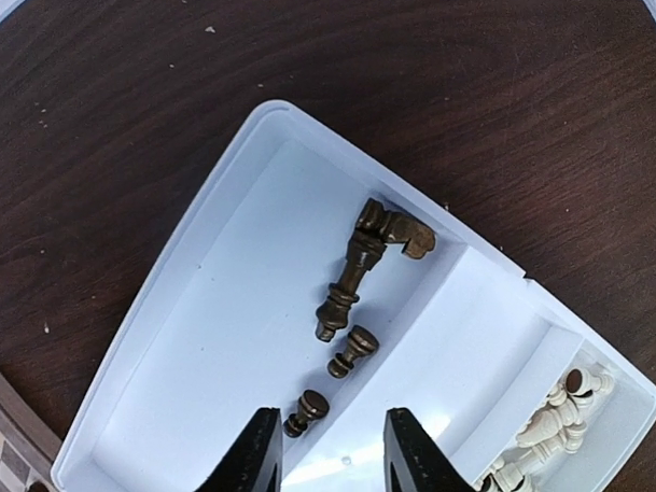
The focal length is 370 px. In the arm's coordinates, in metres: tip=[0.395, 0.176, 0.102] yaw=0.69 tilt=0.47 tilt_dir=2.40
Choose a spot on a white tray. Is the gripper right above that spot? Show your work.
White tray: at (214, 343)
Spot straight below the gripper: (343, 351)
Offset right in the picture ≈ -0.069 m
Offset up in the picture ≈ 0.000 m
Picture right, in the arm's axes = (cos(yaw), sin(yaw)) = (cos(0.69), sin(0.69)) = (0.771, 0.637)
Picture up, in the arm's axes = (-sin(yaw), cos(yaw)) = (-0.637, 0.771)
Move = offset right × picture right + offset up × picture up = -0.069 × (0.771, 0.637) + 0.000 × (-0.637, 0.771) = (-0.053, -0.044) m
New position = tip + move = (0.395, 0.176) + (-0.053, -0.044) = (0.342, 0.132) m
Length of the move = √((-0.053)² + (-0.044)²) = 0.069 m
Lined up (within 0.02 m)? 0.069 ≥ 0.02, so no
